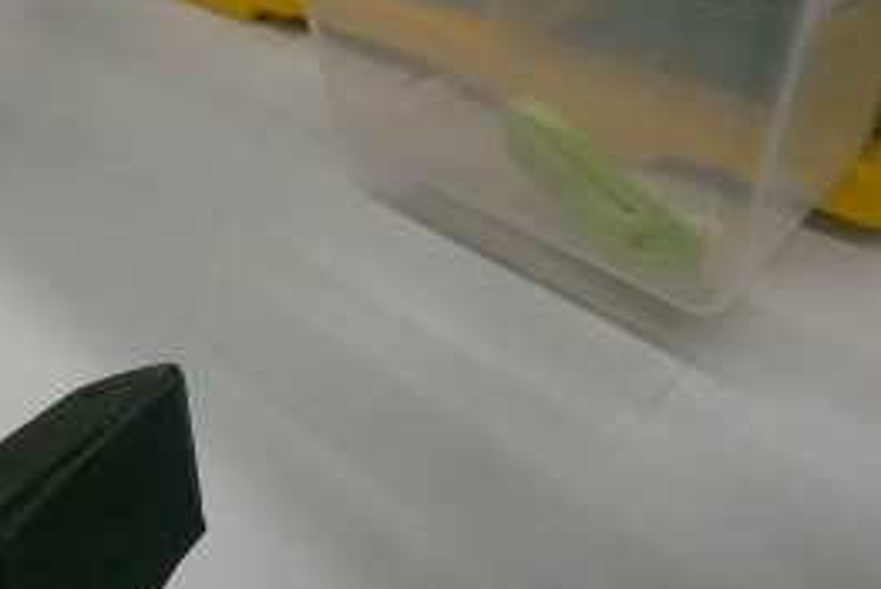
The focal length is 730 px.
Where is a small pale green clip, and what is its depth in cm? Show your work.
Pixel: (627, 220)
Edge pixels: (509, 124), (694, 274)
Size in pixels = sqrt((694 - 509)^2 + (274 - 124)^2) = 238 px
True size ≈ 4.7 cm
Depth = focal length * true size / size in pixels = 730 * 4.7 / 238 = 14.4 cm
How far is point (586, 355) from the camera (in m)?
0.17
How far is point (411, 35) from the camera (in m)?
0.15
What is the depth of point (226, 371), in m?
0.17
